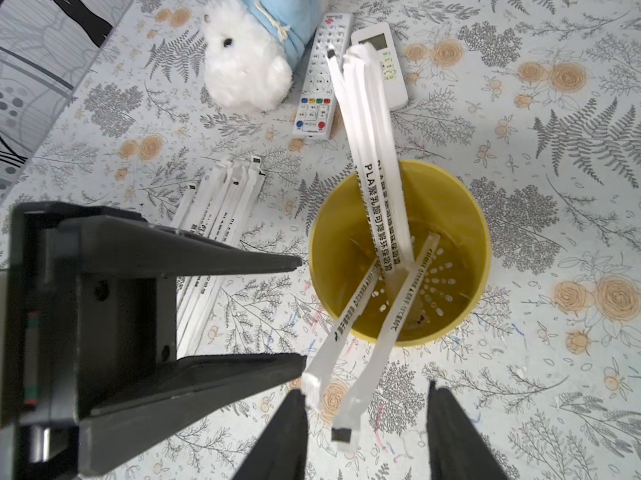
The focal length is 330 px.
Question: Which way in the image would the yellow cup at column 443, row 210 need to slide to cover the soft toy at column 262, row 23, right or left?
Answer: left

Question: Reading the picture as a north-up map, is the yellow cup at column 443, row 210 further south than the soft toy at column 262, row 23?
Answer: yes

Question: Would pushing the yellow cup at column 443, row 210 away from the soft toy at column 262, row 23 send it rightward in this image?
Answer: yes

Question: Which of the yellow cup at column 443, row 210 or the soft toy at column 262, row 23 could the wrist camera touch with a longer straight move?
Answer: the soft toy

